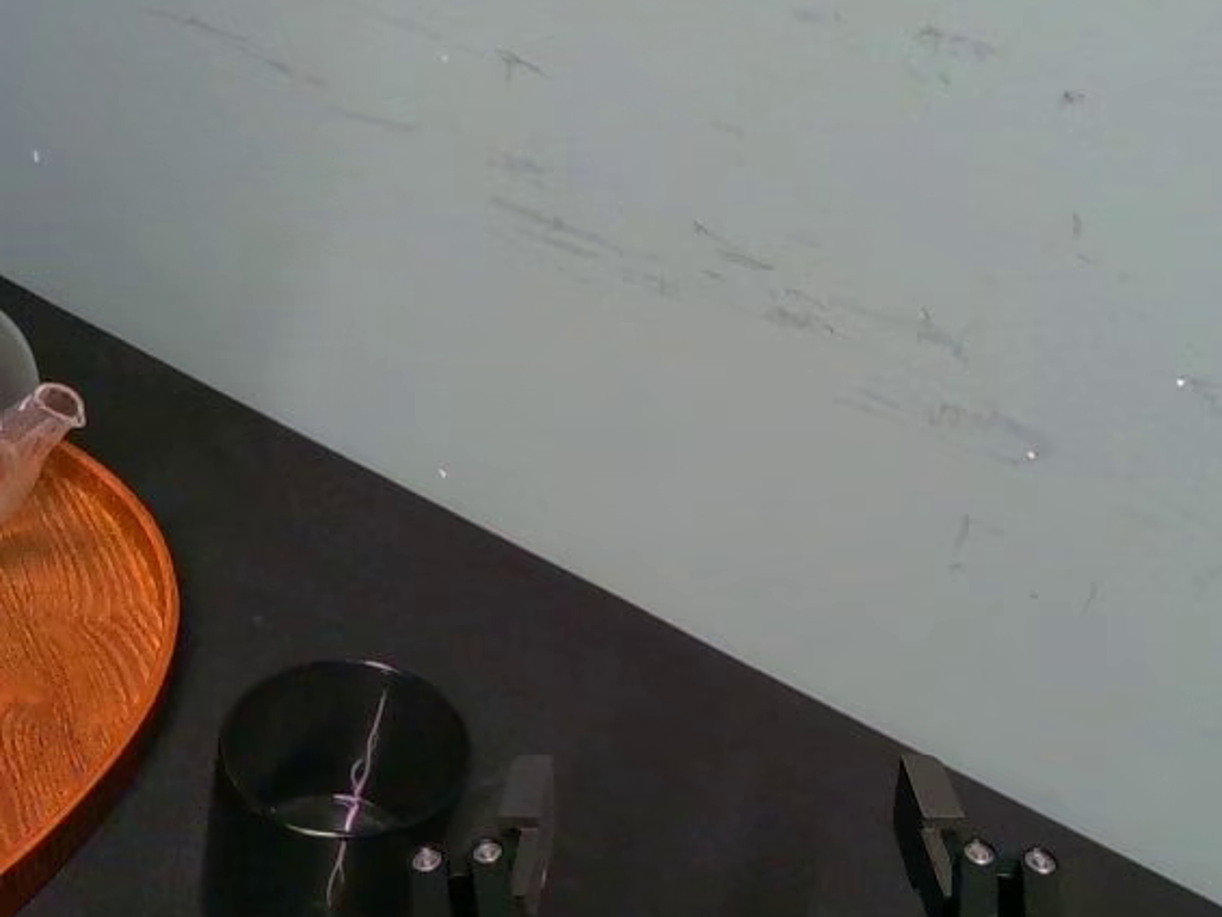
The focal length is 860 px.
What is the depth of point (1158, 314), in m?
0.337
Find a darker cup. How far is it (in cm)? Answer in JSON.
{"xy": [342, 755], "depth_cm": 26.9}
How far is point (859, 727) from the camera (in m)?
0.419
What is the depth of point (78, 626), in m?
0.296
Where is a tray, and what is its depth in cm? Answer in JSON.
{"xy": [89, 587], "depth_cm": 31.4}
